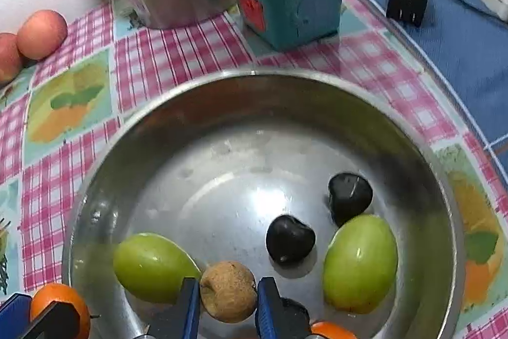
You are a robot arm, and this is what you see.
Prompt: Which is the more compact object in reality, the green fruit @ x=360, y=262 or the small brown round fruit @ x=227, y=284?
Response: small brown round fruit

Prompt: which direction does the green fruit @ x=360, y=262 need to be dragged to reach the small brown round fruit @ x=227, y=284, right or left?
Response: left

